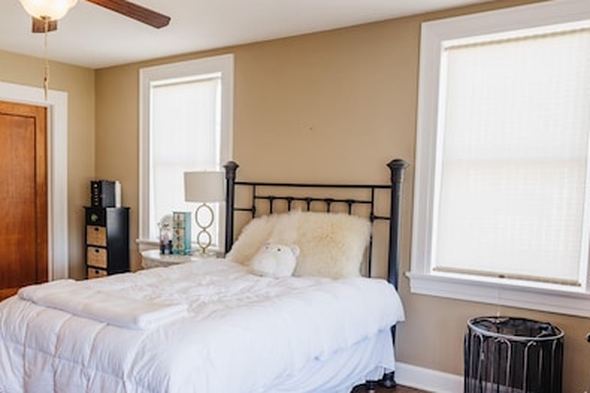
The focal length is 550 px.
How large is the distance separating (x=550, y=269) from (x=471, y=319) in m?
0.54

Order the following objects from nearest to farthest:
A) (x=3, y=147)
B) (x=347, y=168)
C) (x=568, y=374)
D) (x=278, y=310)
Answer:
1. (x=278, y=310)
2. (x=568, y=374)
3. (x=347, y=168)
4. (x=3, y=147)

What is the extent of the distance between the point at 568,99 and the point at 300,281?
1797mm

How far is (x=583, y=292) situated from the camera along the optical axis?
3074 millimetres

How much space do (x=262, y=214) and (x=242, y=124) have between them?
0.73 metres

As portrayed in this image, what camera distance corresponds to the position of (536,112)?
10.7 ft

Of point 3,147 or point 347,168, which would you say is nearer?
point 347,168

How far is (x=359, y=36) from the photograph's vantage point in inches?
152

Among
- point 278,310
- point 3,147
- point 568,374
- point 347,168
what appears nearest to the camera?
point 278,310

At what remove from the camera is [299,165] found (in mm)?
4113

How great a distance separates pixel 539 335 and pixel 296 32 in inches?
100

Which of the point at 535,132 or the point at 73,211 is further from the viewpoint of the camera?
the point at 73,211

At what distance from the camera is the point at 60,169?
17.0 feet

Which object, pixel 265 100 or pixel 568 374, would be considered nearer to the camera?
pixel 568 374

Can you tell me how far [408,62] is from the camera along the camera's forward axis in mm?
3654

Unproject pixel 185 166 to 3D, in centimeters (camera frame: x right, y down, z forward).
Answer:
(-97, -26, 485)

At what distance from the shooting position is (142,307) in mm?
2317

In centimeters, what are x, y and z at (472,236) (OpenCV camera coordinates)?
(110, 25, 347)

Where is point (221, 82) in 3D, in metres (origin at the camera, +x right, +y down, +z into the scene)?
(-0.60, -0.92, 4.53)

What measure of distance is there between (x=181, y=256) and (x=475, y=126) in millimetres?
2400

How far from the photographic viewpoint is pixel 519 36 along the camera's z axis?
3325 millimetres

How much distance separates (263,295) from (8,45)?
3.28 m

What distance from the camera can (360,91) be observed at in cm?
384
